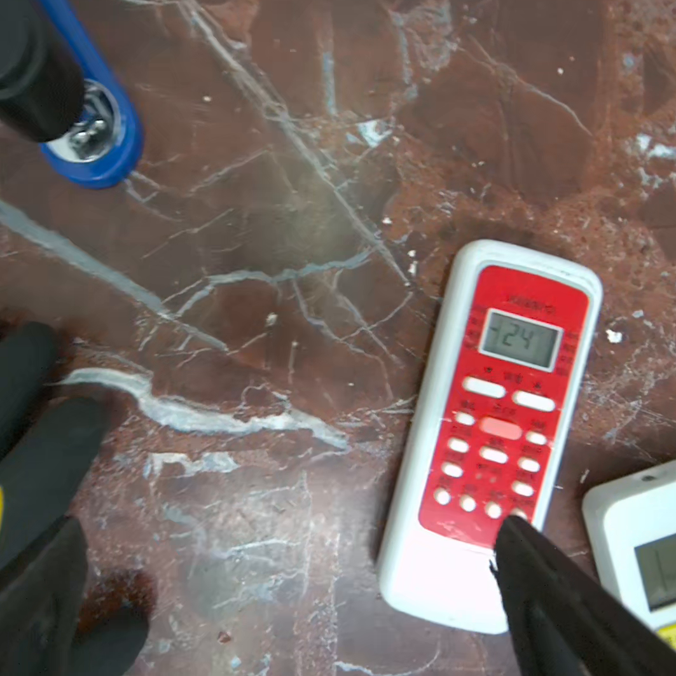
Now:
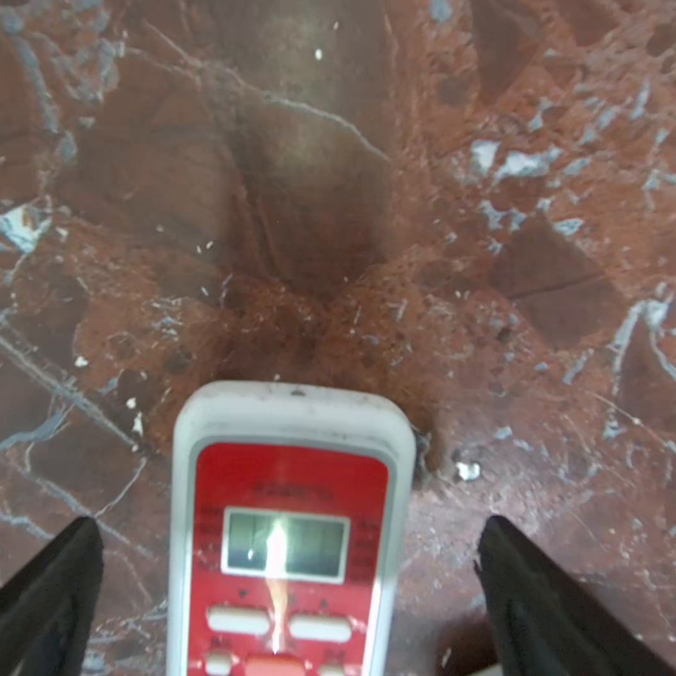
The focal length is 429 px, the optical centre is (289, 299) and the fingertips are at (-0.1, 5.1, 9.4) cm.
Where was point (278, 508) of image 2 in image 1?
[520, 314]
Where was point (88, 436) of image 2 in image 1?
[378, 270]
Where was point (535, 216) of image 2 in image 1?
[668, 182]
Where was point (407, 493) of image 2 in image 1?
[593, 324]
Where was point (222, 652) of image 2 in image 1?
[467, 411]
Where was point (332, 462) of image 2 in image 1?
[558, 289]
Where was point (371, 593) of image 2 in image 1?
[567, 383]
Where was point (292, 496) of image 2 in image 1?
[530, 308]
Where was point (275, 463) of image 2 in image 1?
[524, 284]
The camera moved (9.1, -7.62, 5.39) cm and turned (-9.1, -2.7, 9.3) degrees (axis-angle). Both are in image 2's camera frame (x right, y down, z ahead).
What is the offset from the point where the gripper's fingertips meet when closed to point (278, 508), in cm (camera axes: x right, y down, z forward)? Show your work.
Same point in image 1: (520, 314)
Lens distortion: small
With the camera's turn undone = (520, 314) rotated by (9.1, 2.7, -9.3) degrees = (544, 204)
Disparity in y = 204 - 508 = -304 px
Pixels from centre = 204 - 299 = -95 px
Depth = (focal length · move down - pixels from centre · move ahead) / disparity = (429 · (-7.62) - (-95) · 5.39) / (-304) = (-3268.98 - (-512.05)) / (-304) = -2756.93 / (-304) = 9.1 cm
Right of the camera ≈ -0.2 cm
Down from the camera ≈ 4.1 cm
Offset = (right, down, depth) - fingertips = (-0.2, 4.1, 9.1) - (-0.1, 5.1, 9.4) = (-0.1, -1.0, -0.3) cm
Would closing now pinch that exact spot? yes
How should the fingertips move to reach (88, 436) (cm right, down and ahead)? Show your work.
Same point in image 1: (378, 270)
Lens distortion: small
With the camera's turn undone = (378, 270) rotated by (9.1, 2.7, -9.3) degrees = (390, 183)
Disparity in x = 390 - 88 = 302 px
Pixels from centre = 390 - 289 = 101 px
Depth = (focal length · move right - pixels from centre · move ahead) / disparity = (429 · 9.1 - 101 · 5.39) / 302 = (3903.9 - 544.39) / 302 = 3359.51 / 302 = 11.1 cm
Right of the camera ≈ -5.2 cm
Down from the camera ≈ 3.3 cm
Offset = (right, down, depth) - fingertips = (-5.2, 3.3, 11.1) - (-0.1, 5.1, 9.4) = (-5.1, -1.8, 1.7) cm
Would closing now pinch that exact spot? no
